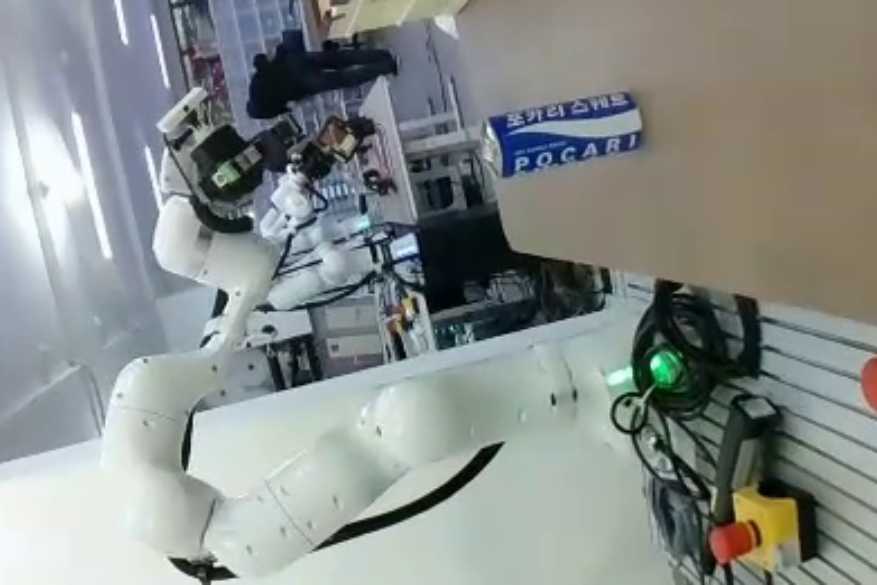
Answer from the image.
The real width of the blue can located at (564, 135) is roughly 5.0 centimetres.
